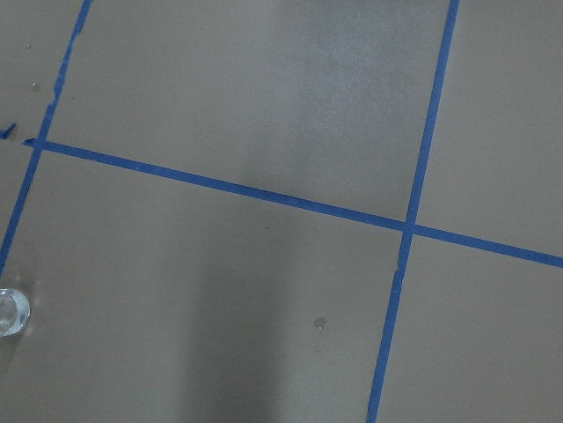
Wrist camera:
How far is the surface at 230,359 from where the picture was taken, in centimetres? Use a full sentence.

Measured from the camera, the surface at 230,359 is 40.2 centimetres away.

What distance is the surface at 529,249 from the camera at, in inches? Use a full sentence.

The distance from the camera to the surface at 529,249 is 16.0 inches.

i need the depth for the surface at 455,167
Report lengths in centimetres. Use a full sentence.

Looking through the camera, the surface at 455,167 is about 41.9 centimetres away.

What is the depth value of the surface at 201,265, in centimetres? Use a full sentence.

The surface at 201,265 is at a depth of 41.6 centimetres.

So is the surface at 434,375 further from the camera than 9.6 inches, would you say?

Yep

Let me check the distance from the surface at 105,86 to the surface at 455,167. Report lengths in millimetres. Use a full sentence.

The 3D distance between the surface at 105,86 and the surface at 455,167 comes to 384 millimetres.

